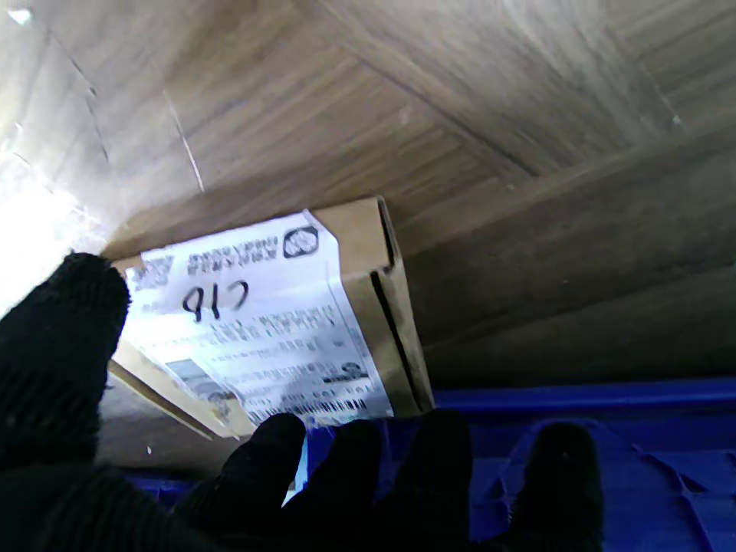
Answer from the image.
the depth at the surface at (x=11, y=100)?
9.7 cm.
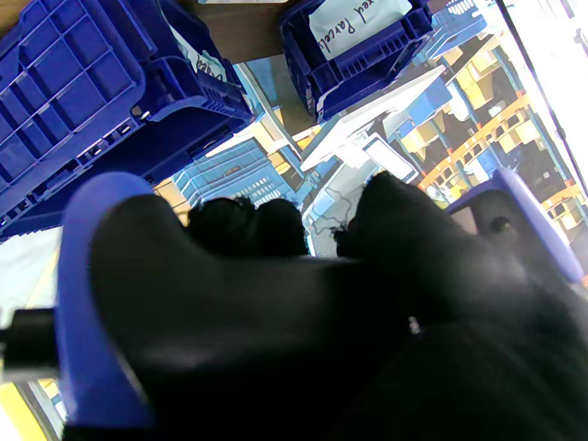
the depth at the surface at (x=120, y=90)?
24.0 cm.
